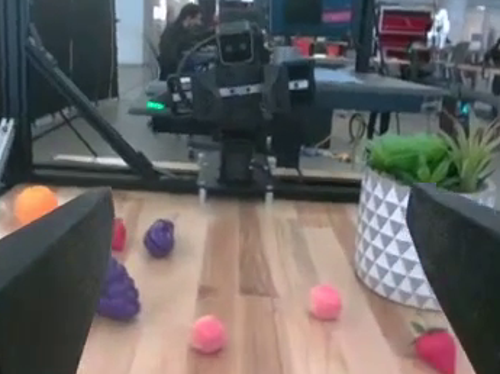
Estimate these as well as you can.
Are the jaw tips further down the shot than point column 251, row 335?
No.

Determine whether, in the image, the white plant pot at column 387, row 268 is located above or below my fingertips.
In the image, the white plant pot at column 387, row 268 is below the fingertips.

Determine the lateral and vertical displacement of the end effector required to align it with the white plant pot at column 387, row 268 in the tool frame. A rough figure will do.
Move the gripper 17 cm right and 26 cm down.

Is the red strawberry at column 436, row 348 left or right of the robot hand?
Right, that's it.

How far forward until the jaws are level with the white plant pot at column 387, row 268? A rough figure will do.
31 cm more.

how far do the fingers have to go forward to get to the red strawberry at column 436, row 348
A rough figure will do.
The red strawberry at column 436, row 348 is 20 cm ahead.

